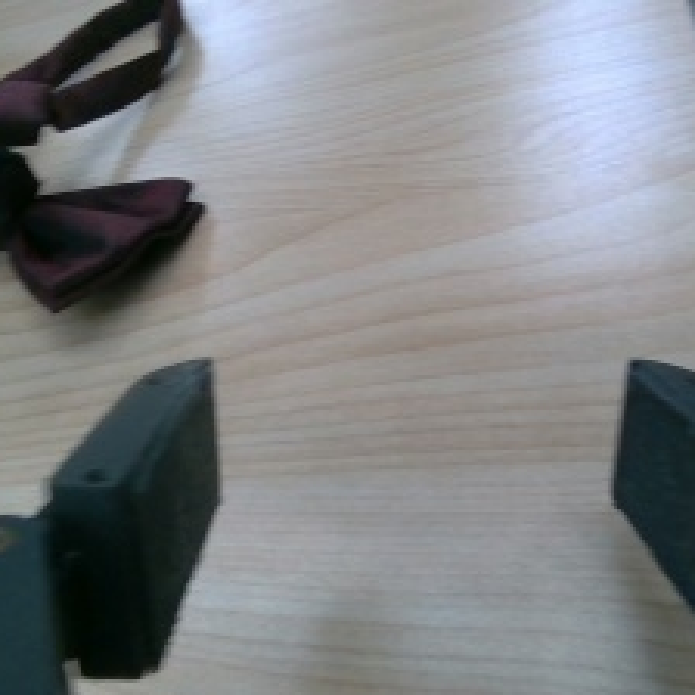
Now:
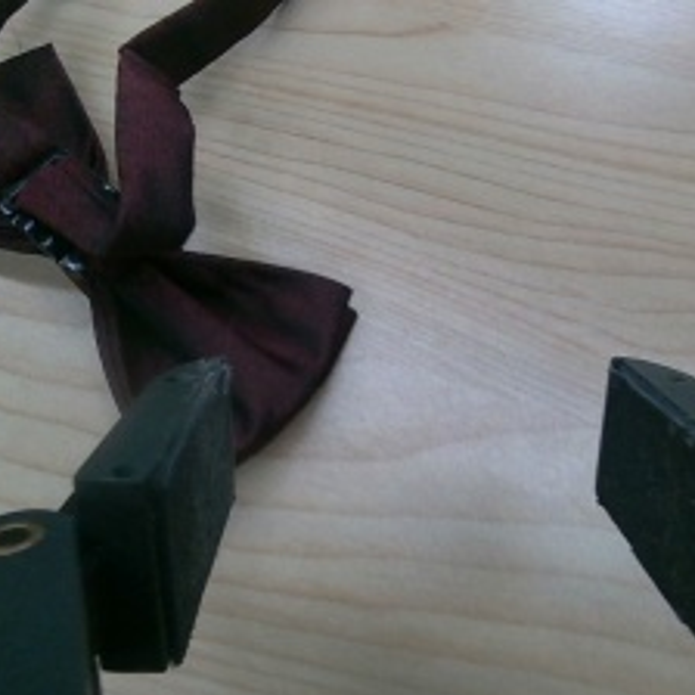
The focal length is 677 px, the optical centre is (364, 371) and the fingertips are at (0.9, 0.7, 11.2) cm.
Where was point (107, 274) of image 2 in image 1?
[16, 217]
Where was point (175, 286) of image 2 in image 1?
[59, 204]
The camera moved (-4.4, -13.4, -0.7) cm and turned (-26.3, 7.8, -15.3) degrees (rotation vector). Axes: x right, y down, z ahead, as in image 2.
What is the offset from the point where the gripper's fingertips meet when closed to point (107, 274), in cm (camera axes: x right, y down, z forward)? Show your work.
In image 1: (16, 217)
Lens distortion: small
With the camera's turn undone = (16, 217) rotated by (26.3, -7.8, 15.3) degrees = (-119, -374)
Parallax in y = -374 - 274 = -648 px
Pixels from centre = -374 - 371 = -745 px
Depth = (focal length * move down - pixels from centre * move ahead) / parallax = (677 * (-13.4) - (-745) * (-0.7)) / (-648) = (-9071.8 - 521.5) / (-648) = -9593.3 / (-648) = 14.8 cm
Right of the camera = (x - centre x) * depth / focal length = (107 - 364) * 14.8 / 677 = -5.6 cm
Down from the camera = (y - centre y) * depth / focal length = (274 - 371) * 14.8 / 677 = -2.1 cm
Offset = (right, down, depth) - fingertips = (-5.6, -2.1, 14.8) - (0.9, 0.7, 11.2) = (-6.5, -2.8, 3.6) cm
Would closing now pinch that exact spot? no
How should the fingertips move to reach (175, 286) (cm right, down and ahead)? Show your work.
In image 1: (59, 204)
Lens distortion: small
With the camera's turn undone = (59, 204) rotated by (26.3, -7.8, 15.3) degrees = (-52, -372)
Parallax in y = -372 - 286 = -658 px
Pixels from centre = -372 - 371 = -743 px
Depth = (focal length * move down - pixels from centre * move ahead) / parallax = (677 * (-13.4) - (-743) * (-0.7)) / (-658) = (-9071.8 - 520.1) / (-658) = -9591.9 / (-658) = 14.6 cm
Right of the camera = (x - centre x) * depth / focal length = (175 - 364) * 14.6 / 677 = -4.1 cm
Down from the camera = (y - centre y) * depth / focal length = (286 - 371) * 14.6 / 677 = -1.8 cm
Offset = (right, down, depth) - fingertips = (-4.1, -1.8, 14.6) - (0.9, 0.7, 11.2) = (-5.0, -2.5, 3.4) cm
Would closing now pinch that exact spot? no
